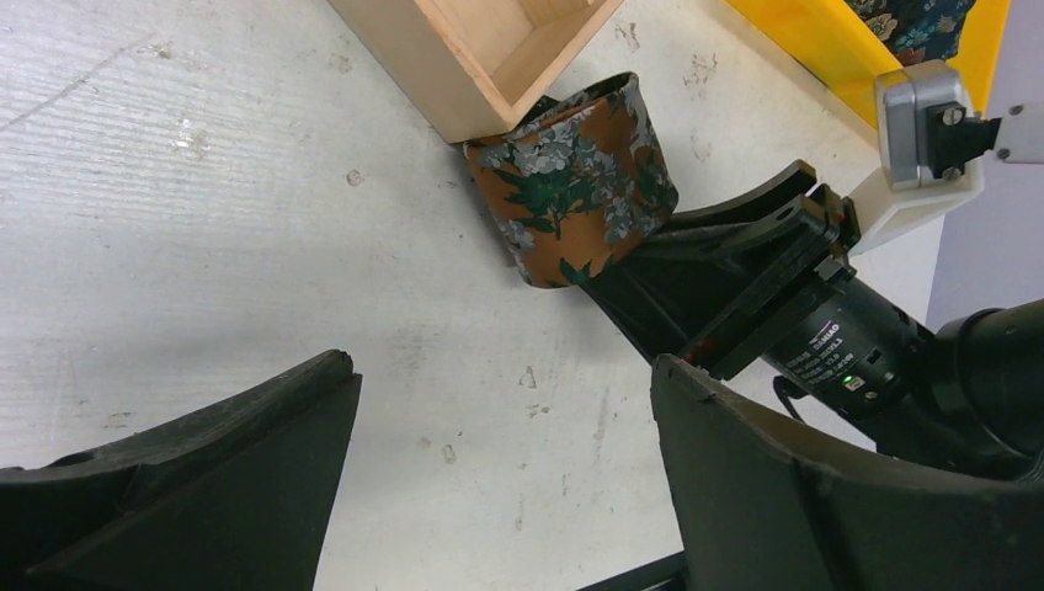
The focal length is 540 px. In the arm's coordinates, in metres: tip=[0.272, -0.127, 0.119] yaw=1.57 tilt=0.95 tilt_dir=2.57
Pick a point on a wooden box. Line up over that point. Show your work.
Wooden box: at (469, 62)
Where the gripper would land: (359, 312)
Error right in the picture ~ 0.023 m
Error up in the picture ~ 0.098 m
Picture right, in the arm's axes = (cos(yaw), sin(yaw)) = (cos(1.57), sin(1.57)) = (0.001, 1.000)
Picture up, in the arm's axes = (-sin(yaw), cos(yaw)) = (-1.000, 0.001)
Move = error right * picture right + error up * picture up = 0.023 * (0.001, 1.000) + 0.098 * (-1.000, 0.001) = (-0.098, 0.023) m
Goal = tip + move = (0.272, -0.127) + (-0.098, 0.023) = (0.174, -0.104) m
Distance to move = sqrt((-0.098)**2 + 0.023**2) = 0.101 m
Lined up before the move (within 0.02 m)? 0.101 >= 0.02, so no
